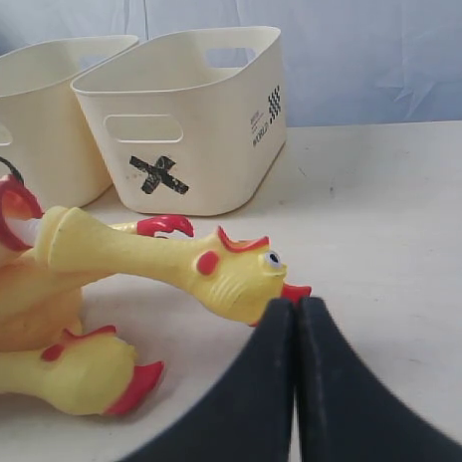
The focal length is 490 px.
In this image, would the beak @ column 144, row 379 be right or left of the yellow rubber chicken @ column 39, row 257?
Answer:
right
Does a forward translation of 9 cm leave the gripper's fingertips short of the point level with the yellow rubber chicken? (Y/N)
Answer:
Y
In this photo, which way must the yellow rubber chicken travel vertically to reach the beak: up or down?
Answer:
down
